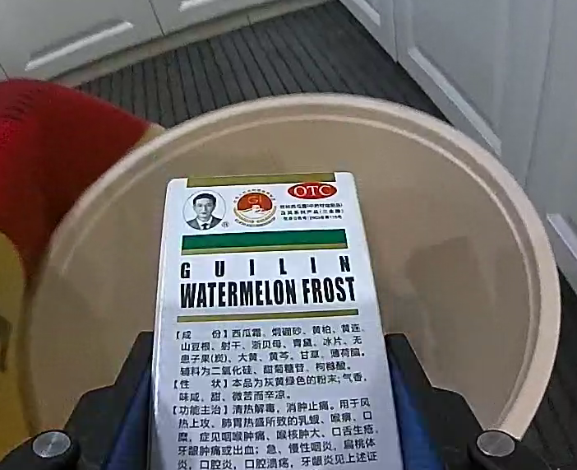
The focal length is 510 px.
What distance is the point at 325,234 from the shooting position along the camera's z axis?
125 millimetres

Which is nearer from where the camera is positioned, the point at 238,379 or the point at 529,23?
the point at 238,379

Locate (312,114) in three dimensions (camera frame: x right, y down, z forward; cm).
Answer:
(1.6, -7.5, 31.2)

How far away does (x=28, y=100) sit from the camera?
27.5 cm

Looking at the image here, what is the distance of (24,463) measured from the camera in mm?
68

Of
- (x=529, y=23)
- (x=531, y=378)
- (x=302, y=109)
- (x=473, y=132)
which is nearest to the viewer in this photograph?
(x=531, y=378)

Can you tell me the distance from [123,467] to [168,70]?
1.30m

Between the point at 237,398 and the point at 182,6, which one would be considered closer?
the point at 237,398

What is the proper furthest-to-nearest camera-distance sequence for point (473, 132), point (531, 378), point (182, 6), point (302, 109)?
point (182, 6) → point (473, 132) → point (302, 109) → point (531, 378)

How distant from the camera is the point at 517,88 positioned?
1.957 ft

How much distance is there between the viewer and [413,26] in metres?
0.86

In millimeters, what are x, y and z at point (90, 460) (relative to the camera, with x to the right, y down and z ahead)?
(-33, 38, 74)

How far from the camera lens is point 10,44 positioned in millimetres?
1156

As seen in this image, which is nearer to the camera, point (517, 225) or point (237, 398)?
point (237, 398)

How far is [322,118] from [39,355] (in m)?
0.21

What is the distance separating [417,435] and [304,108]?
25.1cm

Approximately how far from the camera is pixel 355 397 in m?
0.10

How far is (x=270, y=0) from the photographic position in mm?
1284

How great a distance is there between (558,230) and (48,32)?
126.9cm

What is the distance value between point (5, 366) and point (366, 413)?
15.4 cm

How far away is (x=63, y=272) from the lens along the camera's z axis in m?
0.26

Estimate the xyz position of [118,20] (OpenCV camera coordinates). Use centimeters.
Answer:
(-44.8, -57.1, 121.1)

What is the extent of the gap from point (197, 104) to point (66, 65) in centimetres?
45.1
